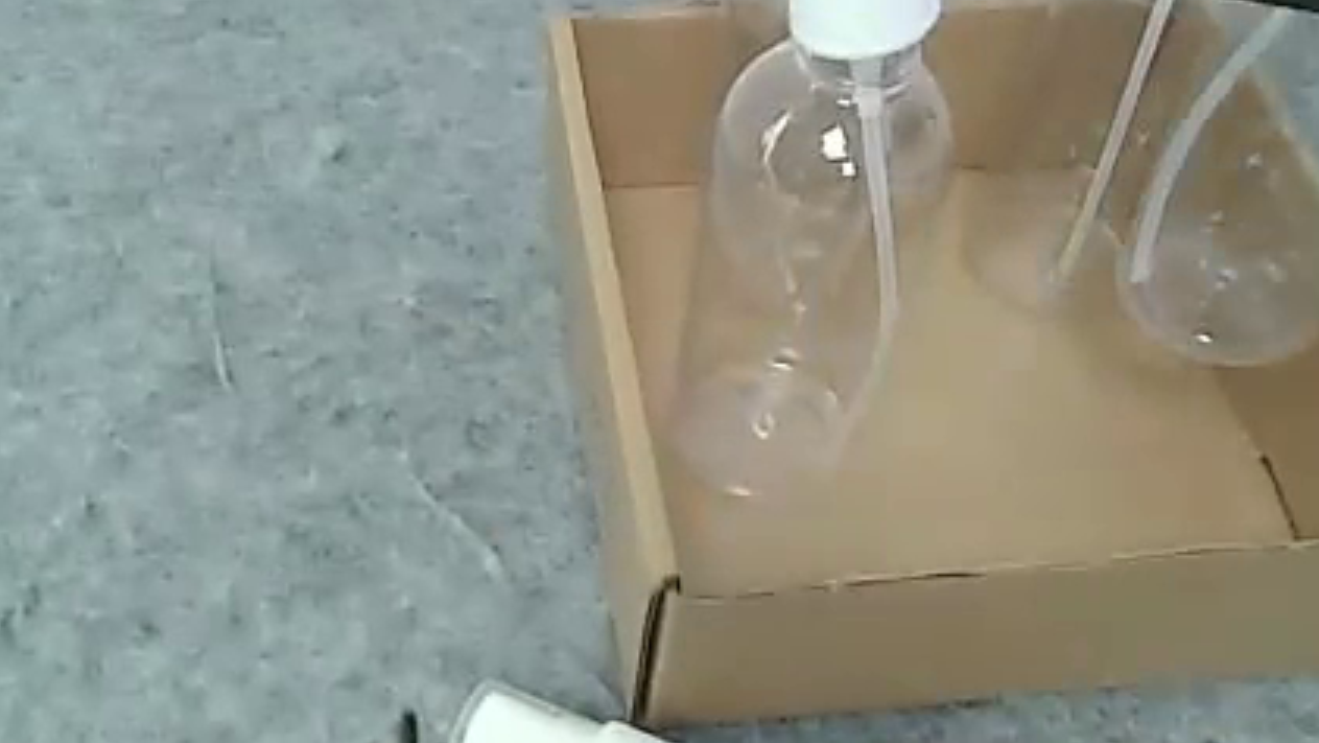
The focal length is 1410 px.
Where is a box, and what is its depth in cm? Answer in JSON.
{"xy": [1063, 506], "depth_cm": 30.4}
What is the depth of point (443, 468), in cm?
30.6
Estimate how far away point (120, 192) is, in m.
0.355
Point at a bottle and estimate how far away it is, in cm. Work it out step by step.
Position in the image: (831, 152)
Endpoints: (717, 115), (949, 154)
Size in pixels = √((949 − 717)² + (154 − 115)²) = 235 px
Real size ≈ 4.0 cm
Depth = focal length × real size / size in pixels = 1410 × 4.0 / 235 = 24.0 cm
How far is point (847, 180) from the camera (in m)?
0.235
